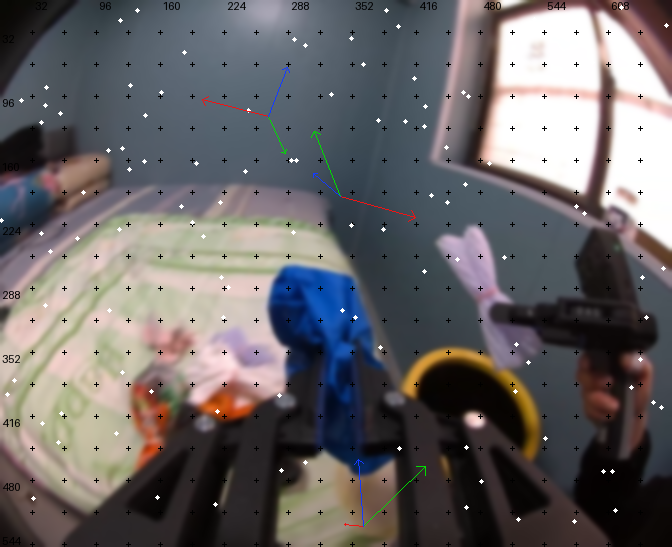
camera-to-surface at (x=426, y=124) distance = 965 millimeters
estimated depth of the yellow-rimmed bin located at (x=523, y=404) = 343 millimeters
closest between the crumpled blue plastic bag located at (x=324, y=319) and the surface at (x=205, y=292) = the crumpled blue plastic bag located at (x=324, y=319)
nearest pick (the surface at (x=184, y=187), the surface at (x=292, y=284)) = the surface at (x=292, y=284)
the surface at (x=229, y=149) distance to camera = 1461 millimeters
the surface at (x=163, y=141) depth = 1319 millimeters
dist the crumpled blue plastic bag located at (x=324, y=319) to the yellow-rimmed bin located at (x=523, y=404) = 466 millimeters
